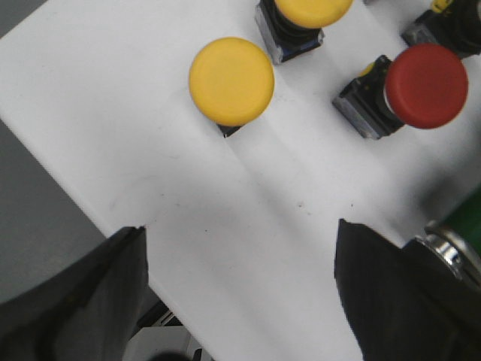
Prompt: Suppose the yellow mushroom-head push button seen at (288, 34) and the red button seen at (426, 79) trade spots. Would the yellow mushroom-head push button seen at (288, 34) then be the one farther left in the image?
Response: no

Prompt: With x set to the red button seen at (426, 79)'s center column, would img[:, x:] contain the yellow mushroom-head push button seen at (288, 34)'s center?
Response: no

